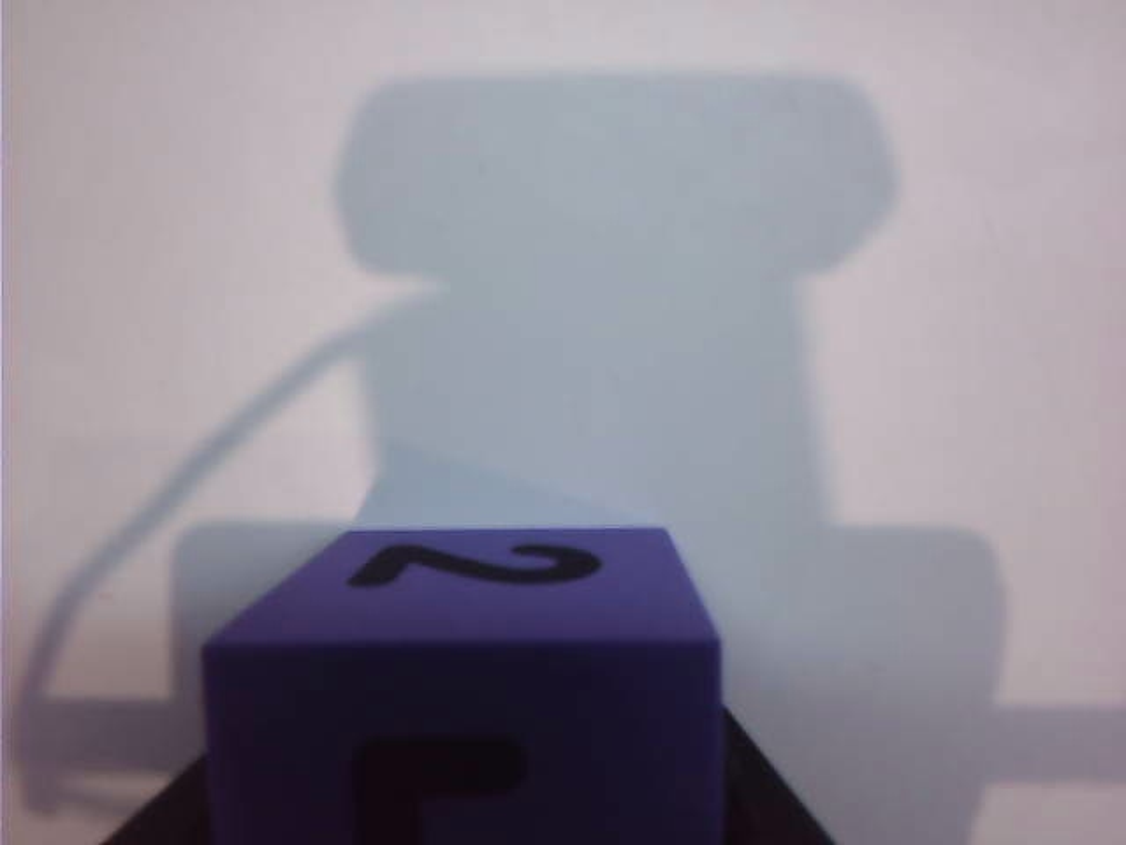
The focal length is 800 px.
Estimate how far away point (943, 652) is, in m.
0.136
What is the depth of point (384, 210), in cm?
12.9
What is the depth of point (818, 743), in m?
0.137
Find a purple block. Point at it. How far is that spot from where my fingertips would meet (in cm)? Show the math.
Where the fingertips would meet: pixel (498, 731), depth ~ 9.6 cm
Purple block: pixel (431, 687), depth ~ 7.9 cm
Ahead = object depth - fingertip depth = 7.9 - 9.6 = -1.7 cm
Right of the fingertips ~ -0.5 cm
Down from the fingertips ~ -1.1 cm
Straight-line distance = sqrt(ahead**2 + right**2 + down**2) = sqrt((-1.7)**2 + (-0.5)**2 + (-1.1)**2) = 2.1 cm
